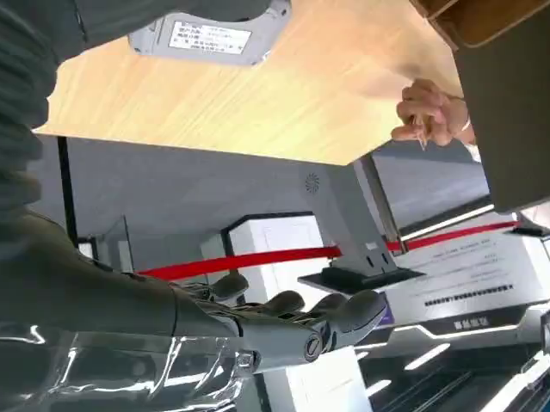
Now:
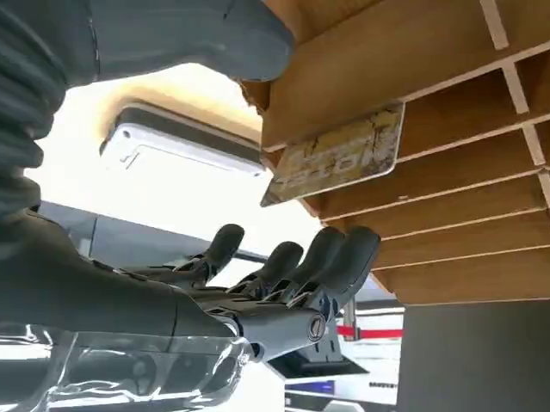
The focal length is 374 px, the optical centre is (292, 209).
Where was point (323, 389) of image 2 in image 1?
[382, 321]
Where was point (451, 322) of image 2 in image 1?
[518, 89]
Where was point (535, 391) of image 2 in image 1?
out of view
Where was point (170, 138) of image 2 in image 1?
out of view
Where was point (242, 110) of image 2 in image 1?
out of view
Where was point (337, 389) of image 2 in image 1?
[396, 316]
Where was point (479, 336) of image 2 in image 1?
out of view
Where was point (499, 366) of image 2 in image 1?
out of view
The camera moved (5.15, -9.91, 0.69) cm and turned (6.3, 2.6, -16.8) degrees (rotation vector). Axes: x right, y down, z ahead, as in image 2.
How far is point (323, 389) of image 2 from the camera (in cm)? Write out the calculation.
Match in image 1: (382, 321)
Lens distortion: small
With the camera's turn undone = (382, 321) rotated by (-6.3, -2.6, 16.8) degrees = (325, 386)
Parallax in y = 386 - 389 = -3 px, too small to triangulate
Depth: about 778.5 cm
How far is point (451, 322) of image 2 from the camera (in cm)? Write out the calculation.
Match in image 1: (518, 89)
Lens distortion: small
With the camera's turn undone = (518, 89) rotated by (-6.3, -2.6, 16.8) degrees = (510, 199)
Parallax in y = 199 - 322 = -123 px
Pixels from centre = 199 - 209 = -10 px
Depth = (focal length * move down - pixels from centre * move ahead) / parallax = (374 * (-9.91) - (-10) * 0.69) / (-123) = (-3706.34 - (-6.9)) / (-123) = -3699.44 / (-123) = 30.1 cm
